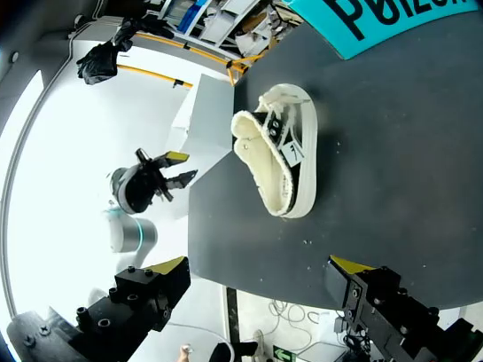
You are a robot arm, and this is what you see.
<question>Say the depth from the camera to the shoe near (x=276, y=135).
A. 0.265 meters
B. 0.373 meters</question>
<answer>A</answer>
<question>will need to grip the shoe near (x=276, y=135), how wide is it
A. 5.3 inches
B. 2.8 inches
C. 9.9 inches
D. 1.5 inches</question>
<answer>A</answer>
